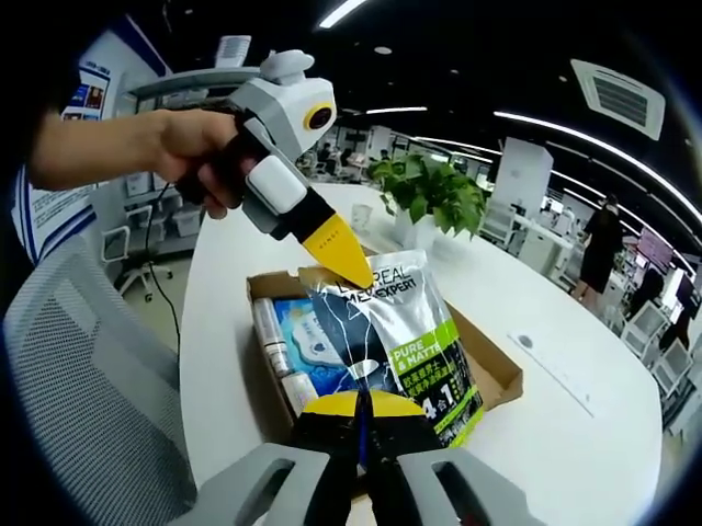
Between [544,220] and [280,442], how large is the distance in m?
5.733

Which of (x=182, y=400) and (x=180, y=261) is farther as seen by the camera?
(x=180, y=261)

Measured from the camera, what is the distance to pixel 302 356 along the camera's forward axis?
0.279m

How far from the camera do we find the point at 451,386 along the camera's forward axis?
145 mm

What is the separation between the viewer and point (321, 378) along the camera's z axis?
9.63 inches

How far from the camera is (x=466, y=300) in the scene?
1.663 ft

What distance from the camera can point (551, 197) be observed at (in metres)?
4.124

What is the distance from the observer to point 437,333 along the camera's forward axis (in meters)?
0.151

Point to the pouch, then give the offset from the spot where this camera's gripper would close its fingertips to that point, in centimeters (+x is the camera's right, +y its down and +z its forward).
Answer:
(395, 329), offset (0.9, -2.7, 0.7)

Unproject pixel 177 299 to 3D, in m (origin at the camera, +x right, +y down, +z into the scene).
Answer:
(-1.387, 0.142, 1.350)

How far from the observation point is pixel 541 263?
7.607 feet

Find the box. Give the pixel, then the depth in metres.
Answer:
[499, 373], 0.289 metres

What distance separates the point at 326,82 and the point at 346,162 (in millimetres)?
6339

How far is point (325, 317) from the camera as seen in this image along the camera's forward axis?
12.2 cm

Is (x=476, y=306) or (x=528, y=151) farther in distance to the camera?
(x=528, y=151)

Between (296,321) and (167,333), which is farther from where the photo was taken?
(167,333)

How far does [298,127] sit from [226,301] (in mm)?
334

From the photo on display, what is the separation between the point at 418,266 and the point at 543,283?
88.7cm

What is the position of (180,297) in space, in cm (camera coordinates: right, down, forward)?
(-137.3, 12.7, 137.8)
